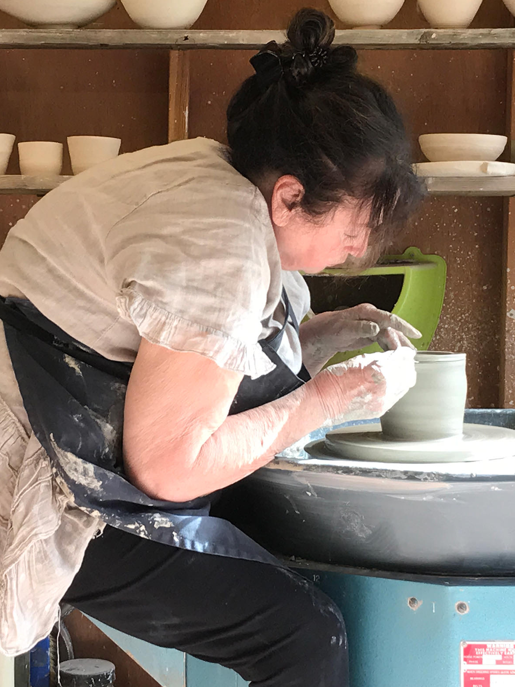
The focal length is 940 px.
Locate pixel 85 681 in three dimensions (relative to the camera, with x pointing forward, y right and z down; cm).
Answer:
(225, -41, 80)

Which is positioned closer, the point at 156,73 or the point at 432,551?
the point at 432,551

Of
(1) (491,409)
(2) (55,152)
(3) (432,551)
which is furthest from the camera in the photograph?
(2) (55,152)

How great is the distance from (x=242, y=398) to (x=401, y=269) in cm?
106

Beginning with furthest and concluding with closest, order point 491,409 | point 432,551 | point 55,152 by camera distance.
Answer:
1. point 55,152
2. point 491,409
3. point 432,551

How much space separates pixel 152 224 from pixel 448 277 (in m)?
1.43

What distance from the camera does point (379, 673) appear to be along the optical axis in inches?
45.6

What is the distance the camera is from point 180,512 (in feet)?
3.84

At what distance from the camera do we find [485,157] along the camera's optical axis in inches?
81.3

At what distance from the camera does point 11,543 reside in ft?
3.66

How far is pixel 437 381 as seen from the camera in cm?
136

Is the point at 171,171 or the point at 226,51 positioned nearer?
the point at 171,171

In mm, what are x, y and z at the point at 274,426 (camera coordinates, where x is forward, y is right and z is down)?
(1190, 21, 104)

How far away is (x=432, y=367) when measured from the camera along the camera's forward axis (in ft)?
4.44

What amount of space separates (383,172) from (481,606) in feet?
1.76

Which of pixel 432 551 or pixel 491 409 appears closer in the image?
pixel 432 551

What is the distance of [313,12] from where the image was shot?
4.08ft

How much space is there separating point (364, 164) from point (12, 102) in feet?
5.02

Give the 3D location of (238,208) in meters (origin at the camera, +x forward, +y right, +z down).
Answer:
(1.10, -0.02, -0.16)

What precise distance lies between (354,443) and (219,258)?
0.45 m

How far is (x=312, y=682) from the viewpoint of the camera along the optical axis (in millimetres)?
1132

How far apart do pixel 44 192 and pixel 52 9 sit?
0.40m

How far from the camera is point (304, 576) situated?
3.98ft
